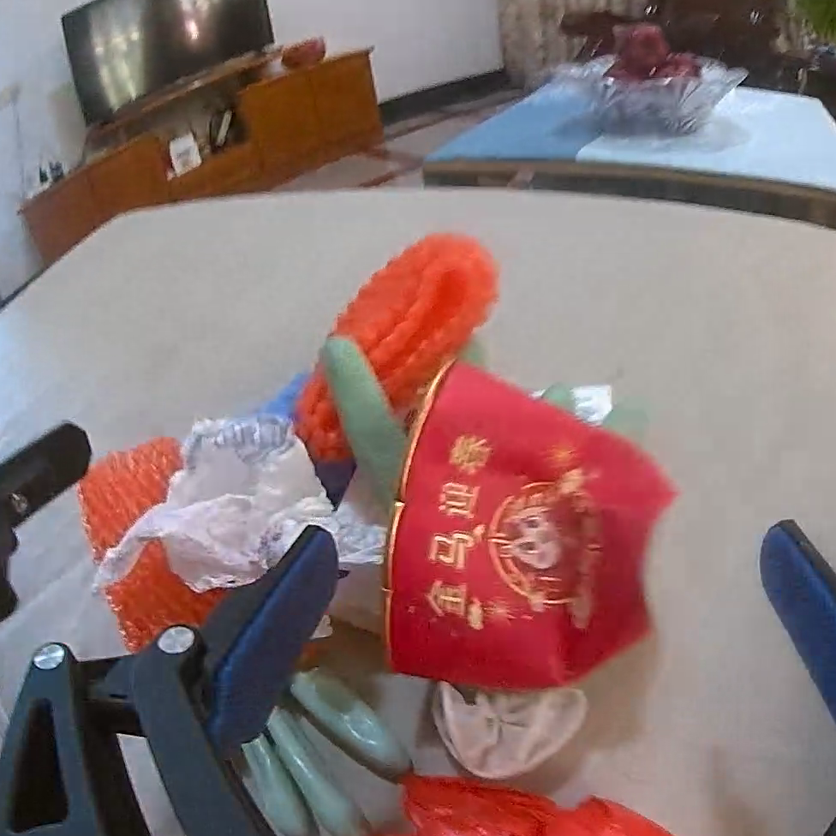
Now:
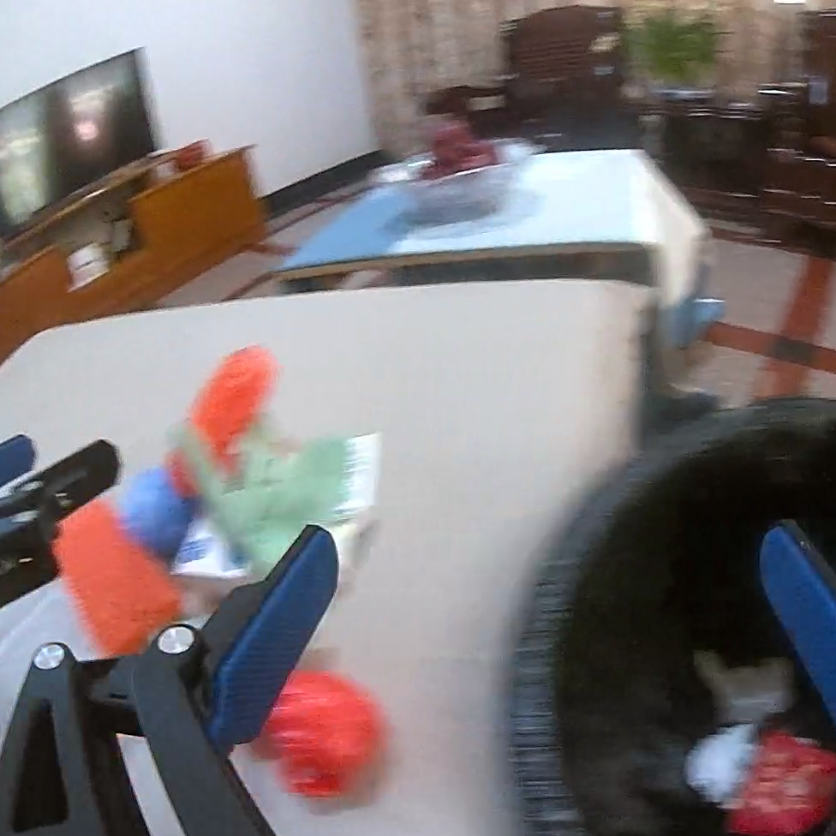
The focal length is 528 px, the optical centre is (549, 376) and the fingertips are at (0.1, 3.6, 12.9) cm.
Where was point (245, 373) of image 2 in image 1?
[444, 266]
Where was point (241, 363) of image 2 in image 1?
[437, 253]
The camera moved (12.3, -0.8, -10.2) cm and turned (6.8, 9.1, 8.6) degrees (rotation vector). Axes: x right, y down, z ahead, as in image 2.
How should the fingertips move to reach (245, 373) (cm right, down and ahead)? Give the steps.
Same point in image 1: (444, 266)
Lens distortion: too large to triangulate
Depth by eye ≈ 29.5 cm
Right of the camera ≈ -19.3 cm
Down from the camera ≈ -0.2 cm
Offset = (right, down, depth) - fingertips = (-19.3, -0.2, 29.5) - (0.1, 3.6, 12.9) = (-19.4, -3.8, 16.6) cm
Would the fingertips close on that exact spot? no
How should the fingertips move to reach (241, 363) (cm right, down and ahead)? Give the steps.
Same point in image 1: (437, 253)
Lens distortion: too large to triangulate
Depth by eye ≈ 29.8 cm
Right of the camera ≈ -19.8 cm
Down from the camera ≈ -0.8 cm
Offset = (right, down, depth) - fingertips = (-19.8, -0.8, 29.8) - (0.1, 3.6, 12.9) = (-19.9, -4.4, 16.9) cm
Would the fingertips close on that exact spot? no
